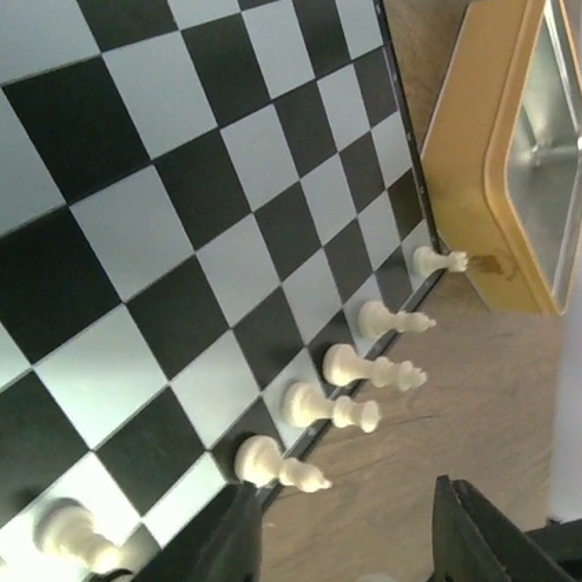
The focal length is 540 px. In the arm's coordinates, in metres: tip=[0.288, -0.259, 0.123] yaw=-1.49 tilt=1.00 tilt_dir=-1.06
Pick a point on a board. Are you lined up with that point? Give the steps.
Board: at (162, 190)
Where the gripper would land if lowered vertically: (62, 426)
Gap right in the picture ≈ 0.036 m
Gap up in the picture ≈ 0.069 m
Picture right, in the arm's axes = (cos(yaw), sin(yaw)) = (cos(-1.49), sin(-1.49)) = (0.081, -0.997)
Picture up, in the arm's axes = (-sin(yaw), cos(yaw)) = (0.997, 0.081)
Move = gap right × picture right + gap up × picture up = 0.036 × (0.081, -0.997) + 0.069 × (0.997, 0.081) = (0.072, -0.030) m
Target = tip + move = (0.288, -0.259) + (0.072, -0.030) = (0.360, -0.289) m
Length of the move = √(0.072² + (-0.030)²) = 0.078 m
Lined up (within 0.02 m)? 0.078 ≥ 0.02, so no
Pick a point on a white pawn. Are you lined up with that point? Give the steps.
White pawn: at (260, 463)
Where the gripper would land if lowered vertically: (62, 426)
Gap right in the picture ≈ 0.069 m
Gap up in the picture ≈ -0.029 m
Picture right, in the arm's axes = (cos(yaw), sin(yaw)) = (cos(-1.49), sin(-1.49)) = (0.081, -0.997)
Picture up, in the arm's axes = (-sin(yaw), cos(yaw)) = (0.997, 0.081)
Move = gap right × picture right + gap up × picture up = 0.069 × (0.081, -0.997) + (-0.029) × (0.997, 0.081) = (-0.023, -0.071) m
Target = tip + move = (0.288, -0.259) + (-0.023, -0.071) = (0.265, -0.330) m
Length of the move = √((-0.023)² + (-0.071)²) = 0.075 m
Lined up (within 0.02 m)? 0.075 ≥ 0.02, so no
